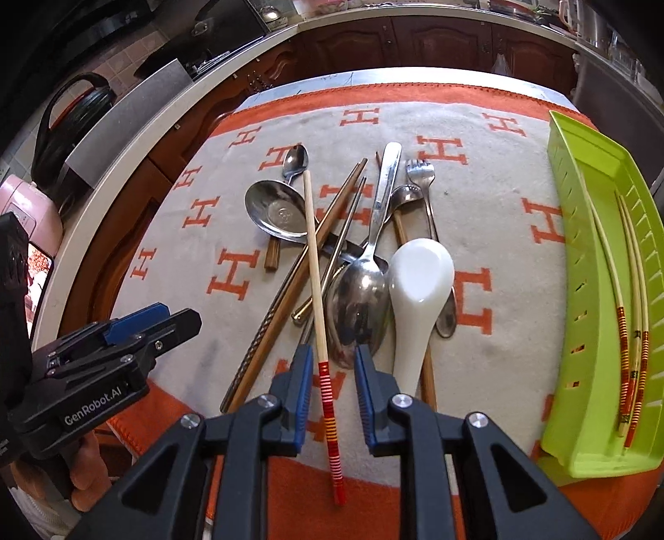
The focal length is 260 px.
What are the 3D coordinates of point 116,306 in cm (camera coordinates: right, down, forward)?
(-29.1, 2.7, 24.8)

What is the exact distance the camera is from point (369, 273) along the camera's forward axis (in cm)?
15.1

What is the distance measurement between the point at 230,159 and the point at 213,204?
0.086m

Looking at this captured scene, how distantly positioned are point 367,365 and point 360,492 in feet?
0.279

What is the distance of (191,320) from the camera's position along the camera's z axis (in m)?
0.143

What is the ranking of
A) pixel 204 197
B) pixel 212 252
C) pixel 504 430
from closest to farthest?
pixel 504 430
pixel 212 252
pixel 204 197

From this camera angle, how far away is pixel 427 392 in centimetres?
12.0

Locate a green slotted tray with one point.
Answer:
[581, 231]

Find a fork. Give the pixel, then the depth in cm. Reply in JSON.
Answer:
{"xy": [421, 170], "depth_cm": 16.9}

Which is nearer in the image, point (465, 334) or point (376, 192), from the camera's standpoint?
point (465, 334)

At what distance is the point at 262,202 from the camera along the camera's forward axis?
18.9 cm

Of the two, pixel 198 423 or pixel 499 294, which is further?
pixel 499 294

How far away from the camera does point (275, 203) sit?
192 millimetres

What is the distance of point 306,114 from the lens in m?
0.291

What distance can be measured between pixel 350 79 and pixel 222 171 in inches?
10.74

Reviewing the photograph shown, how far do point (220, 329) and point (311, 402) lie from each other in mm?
92

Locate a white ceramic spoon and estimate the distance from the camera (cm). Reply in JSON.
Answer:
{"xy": [416, 290], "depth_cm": 12.8}

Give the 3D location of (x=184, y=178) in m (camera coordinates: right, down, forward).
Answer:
(-0.232, -0.168, 0.319)

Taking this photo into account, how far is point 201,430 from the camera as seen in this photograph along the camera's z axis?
63 millimetres

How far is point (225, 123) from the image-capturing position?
0.370 m
